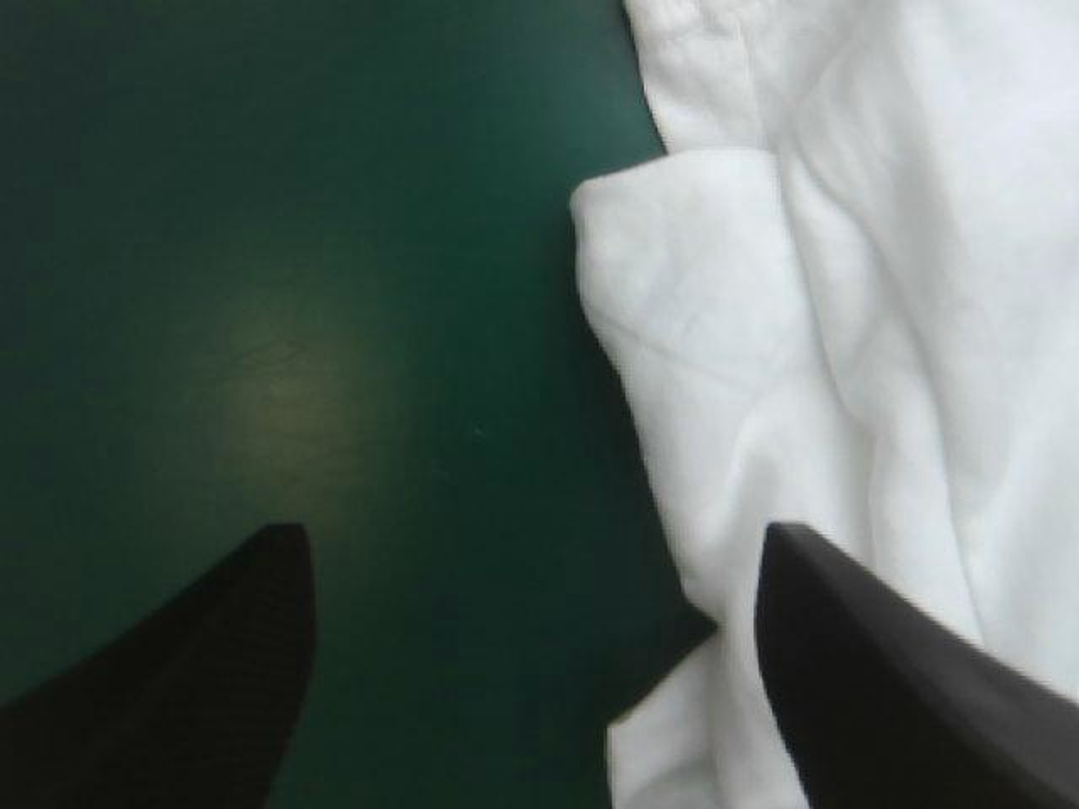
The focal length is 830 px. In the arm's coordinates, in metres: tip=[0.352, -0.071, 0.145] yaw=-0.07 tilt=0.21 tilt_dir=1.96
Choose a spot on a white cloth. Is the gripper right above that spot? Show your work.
White cloth: at (830, 294)
Spot straight below the gripper: (568, 451)
Gap right in the image ≈ 0.051 m
Gap up in the image ≈ 0.037 m
Image right, in the arm's axes = (cos(yaw), sin(yaw)) = (cos(-0.07), sin(-0.07)) = (0.998, -0.070)
Image up, in the arm's axes = (-sin(yaw), cos(yaw)) = (0.070, 0.998)
Move = gap right * image right + gap up * image up = 0.051 * (0.998, -0.070) + 0.037 * (0.070, 0.998) = (0.053, 0.033) m
New position = tip + move = (0.352, -0.071) + (0.053, 0.033) = (0.405, -0.038) m
Length of the move = sqrt(0.053^2 + 0.033^2) = 0.062 m
Lined up (within 0.02 m)? 0.062 >= 0.02, so no
